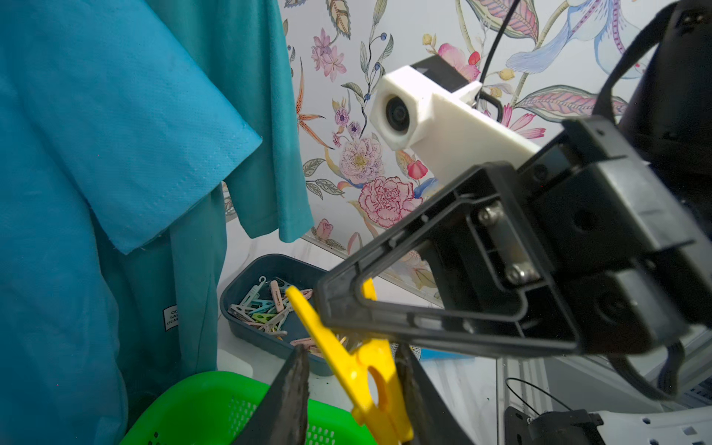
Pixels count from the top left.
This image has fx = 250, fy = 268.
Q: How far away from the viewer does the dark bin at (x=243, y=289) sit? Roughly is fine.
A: 0.47 meters
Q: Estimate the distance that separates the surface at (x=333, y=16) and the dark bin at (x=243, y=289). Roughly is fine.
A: 0.54 meters
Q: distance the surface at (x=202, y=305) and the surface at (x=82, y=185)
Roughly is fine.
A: 0.16 meters
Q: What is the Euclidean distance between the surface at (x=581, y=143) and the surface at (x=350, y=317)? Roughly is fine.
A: 0.09 meters
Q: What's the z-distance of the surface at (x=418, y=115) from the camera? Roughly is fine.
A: 0.12 meters
